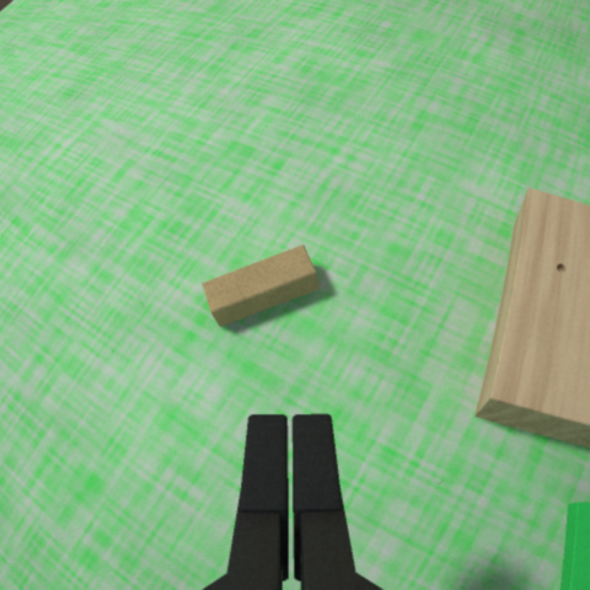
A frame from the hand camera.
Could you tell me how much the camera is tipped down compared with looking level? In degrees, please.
63°
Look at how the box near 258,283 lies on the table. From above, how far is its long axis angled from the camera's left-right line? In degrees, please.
20°
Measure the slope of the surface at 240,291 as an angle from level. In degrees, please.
1°
